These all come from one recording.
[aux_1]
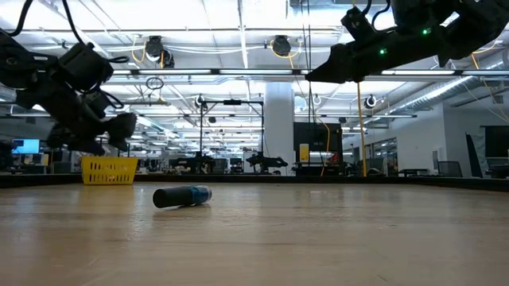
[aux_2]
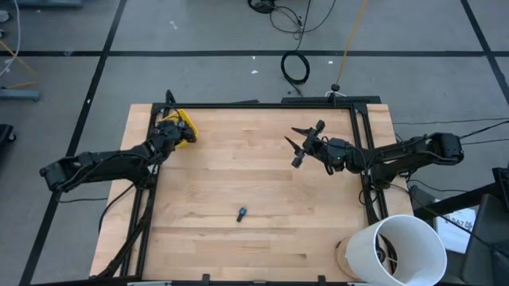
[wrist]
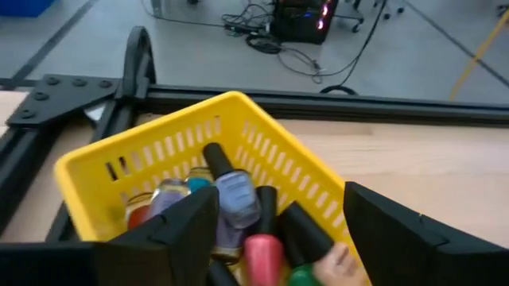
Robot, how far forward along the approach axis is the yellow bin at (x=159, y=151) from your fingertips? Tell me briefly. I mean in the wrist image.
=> The yellow bin at (x=159, y=151) is 5 cm ahead.
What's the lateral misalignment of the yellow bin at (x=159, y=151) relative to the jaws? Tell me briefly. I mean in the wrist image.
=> Something like 7 cm left.
